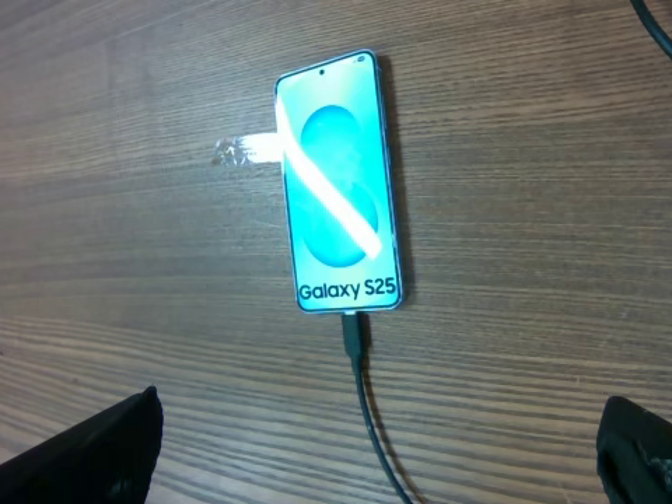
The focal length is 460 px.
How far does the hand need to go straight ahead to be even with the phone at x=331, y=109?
204 mm
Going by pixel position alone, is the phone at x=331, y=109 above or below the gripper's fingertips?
above
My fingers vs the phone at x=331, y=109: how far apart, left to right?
left: 30 mm
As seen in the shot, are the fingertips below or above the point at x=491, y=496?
above
